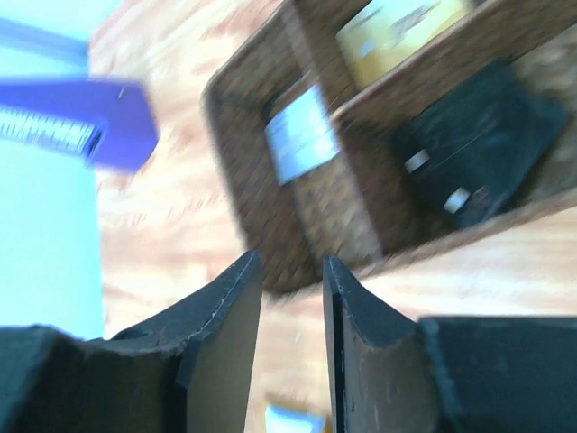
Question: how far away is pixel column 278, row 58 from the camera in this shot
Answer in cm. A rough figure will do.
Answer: I'd estimate 31 cm.

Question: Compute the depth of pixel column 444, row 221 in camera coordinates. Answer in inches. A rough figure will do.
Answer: Roughly 10 in.

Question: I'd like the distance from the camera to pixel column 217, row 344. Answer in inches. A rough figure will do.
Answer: Pixel column 217, row 344 sits about 3 in away.

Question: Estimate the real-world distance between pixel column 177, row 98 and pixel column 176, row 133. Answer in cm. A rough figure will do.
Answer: Close to 4 cm.

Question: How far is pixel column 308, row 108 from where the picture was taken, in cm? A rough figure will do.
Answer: Estimated at 34 cm.

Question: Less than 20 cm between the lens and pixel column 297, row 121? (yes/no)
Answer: No

